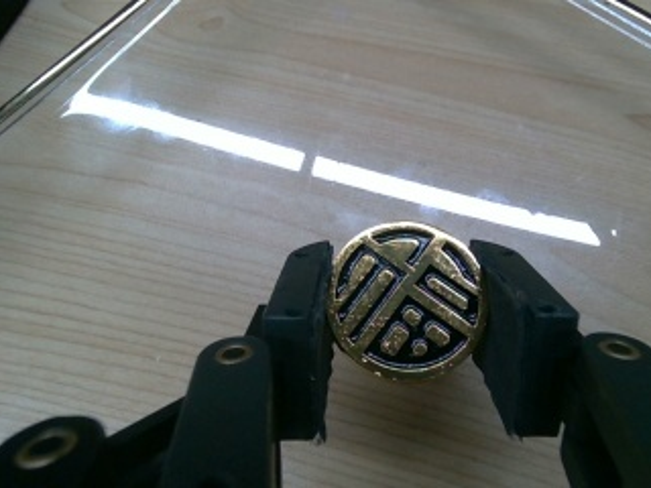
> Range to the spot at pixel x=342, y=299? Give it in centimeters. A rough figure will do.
I'd estimate 9 cm.
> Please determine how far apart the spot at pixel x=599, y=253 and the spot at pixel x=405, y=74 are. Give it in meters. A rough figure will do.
roughly 0.09 m
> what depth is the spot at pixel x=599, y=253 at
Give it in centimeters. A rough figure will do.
It's 13 cm away.
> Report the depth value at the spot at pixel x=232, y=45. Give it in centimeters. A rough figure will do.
Close to 17 cm.
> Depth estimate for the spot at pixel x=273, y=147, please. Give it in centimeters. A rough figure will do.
Approximately 15 cm.
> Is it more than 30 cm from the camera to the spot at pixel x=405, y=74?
no
